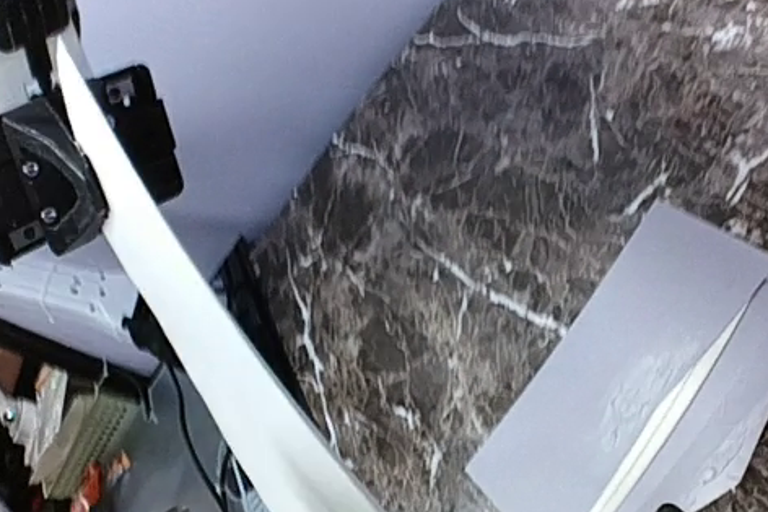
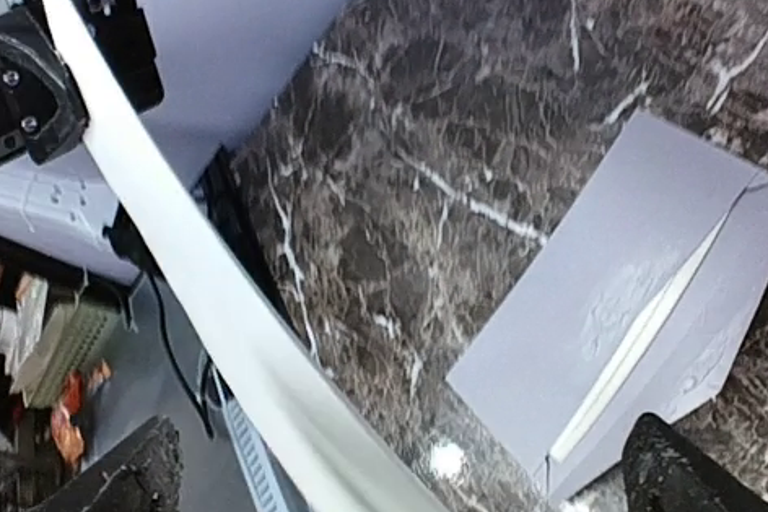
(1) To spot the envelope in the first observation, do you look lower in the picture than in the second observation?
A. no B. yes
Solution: B.
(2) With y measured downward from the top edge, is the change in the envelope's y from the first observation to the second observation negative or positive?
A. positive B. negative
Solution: B.
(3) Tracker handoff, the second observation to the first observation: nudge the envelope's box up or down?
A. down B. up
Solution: A.
